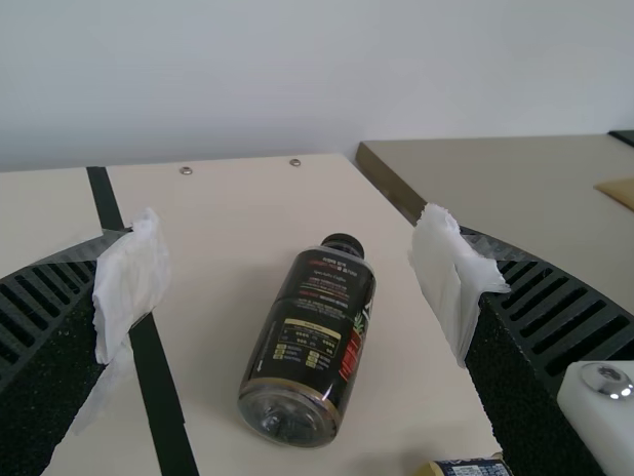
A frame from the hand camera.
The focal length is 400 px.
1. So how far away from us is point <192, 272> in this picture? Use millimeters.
Maybe 334mm.
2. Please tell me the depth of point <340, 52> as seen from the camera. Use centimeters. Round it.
Point <340, 52> sits about 51cm away.
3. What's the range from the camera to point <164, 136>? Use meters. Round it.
About 0.47m.
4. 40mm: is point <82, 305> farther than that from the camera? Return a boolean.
True
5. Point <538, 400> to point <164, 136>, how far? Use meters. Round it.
Just about 0.48m.
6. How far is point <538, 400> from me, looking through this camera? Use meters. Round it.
Roughly 0.07m.
